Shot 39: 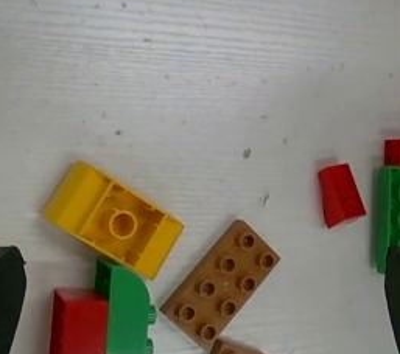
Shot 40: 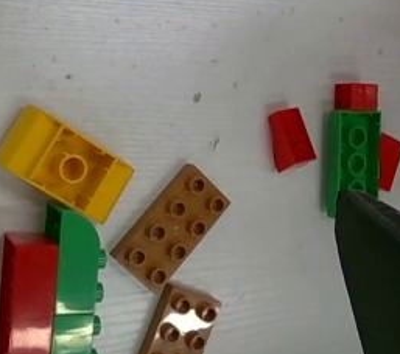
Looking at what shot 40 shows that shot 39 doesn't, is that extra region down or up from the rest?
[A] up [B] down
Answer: [B] down
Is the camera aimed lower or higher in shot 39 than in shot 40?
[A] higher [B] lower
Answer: [A] higher
